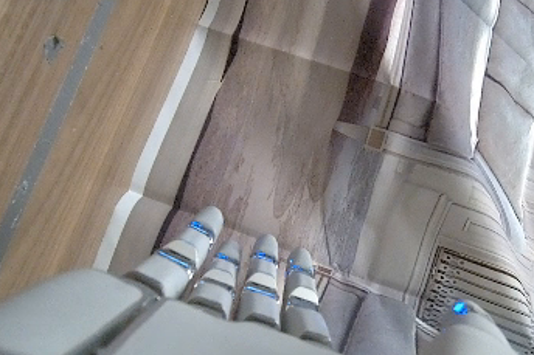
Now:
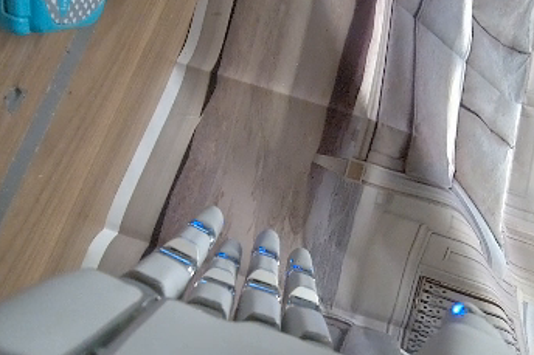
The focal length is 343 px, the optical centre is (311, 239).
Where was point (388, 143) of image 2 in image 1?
[411, 111]
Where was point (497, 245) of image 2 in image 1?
[516, 220]
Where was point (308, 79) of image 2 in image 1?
[331, 44]
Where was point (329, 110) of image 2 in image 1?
[352, 76]
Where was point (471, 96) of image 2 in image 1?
[496, 66]
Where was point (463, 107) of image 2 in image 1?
[488, 77]
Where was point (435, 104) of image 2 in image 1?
[459, 72]
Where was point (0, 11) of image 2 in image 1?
out of view
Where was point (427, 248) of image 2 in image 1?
[446, 219]
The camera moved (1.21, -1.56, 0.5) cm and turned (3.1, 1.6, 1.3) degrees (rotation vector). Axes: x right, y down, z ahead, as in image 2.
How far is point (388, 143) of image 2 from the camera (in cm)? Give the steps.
In image 1: (411, 111)
Lens distortion: small, but non-square pixels can throw off triangulation
Depth ~ 46.6 cm
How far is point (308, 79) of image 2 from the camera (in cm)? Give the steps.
In image 1: (331, 44)
Lens distortion: small, but non-square pixels can throw off triangulation
Depth ~ 47.0 cm
